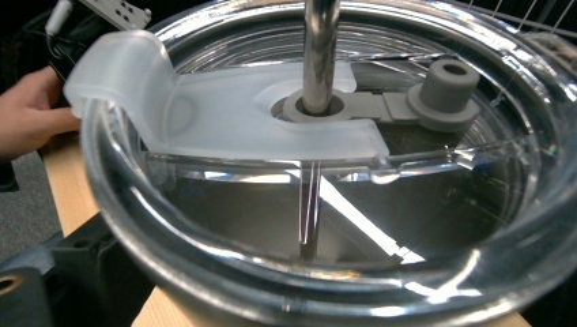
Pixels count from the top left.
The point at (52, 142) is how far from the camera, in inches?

Looks like 13.0 in.

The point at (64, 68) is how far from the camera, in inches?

Looks like 10.5 in.

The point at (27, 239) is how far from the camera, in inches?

Looks like 41.9 in.

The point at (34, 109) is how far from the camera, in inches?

Looks like 11.0 in.

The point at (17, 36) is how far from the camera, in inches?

Looks like 11.0 in.

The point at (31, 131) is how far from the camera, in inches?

Looks like 10.9 in.

